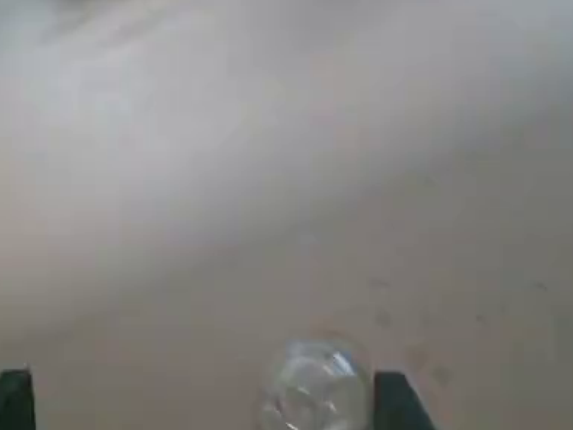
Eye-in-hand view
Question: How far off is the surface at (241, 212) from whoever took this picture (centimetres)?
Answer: roughly 54.4 centimetres

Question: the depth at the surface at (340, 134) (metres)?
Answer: roughly 0.544 metres

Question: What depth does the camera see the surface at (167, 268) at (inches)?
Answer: roughly 21.4 inches

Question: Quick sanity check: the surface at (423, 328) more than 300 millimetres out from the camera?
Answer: yes

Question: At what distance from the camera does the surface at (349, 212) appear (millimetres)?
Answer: roughly 528 millimetres

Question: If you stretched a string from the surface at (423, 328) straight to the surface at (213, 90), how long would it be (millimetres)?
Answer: roughly 299 millimetres

